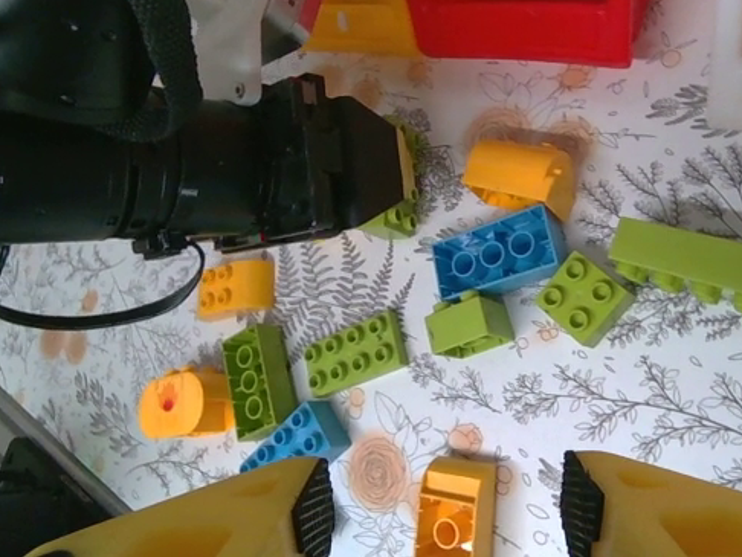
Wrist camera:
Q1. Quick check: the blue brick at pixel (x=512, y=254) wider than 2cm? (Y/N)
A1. Y

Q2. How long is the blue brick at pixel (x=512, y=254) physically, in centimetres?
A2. 6.7

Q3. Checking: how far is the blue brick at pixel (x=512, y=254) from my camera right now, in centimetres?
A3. 28.8

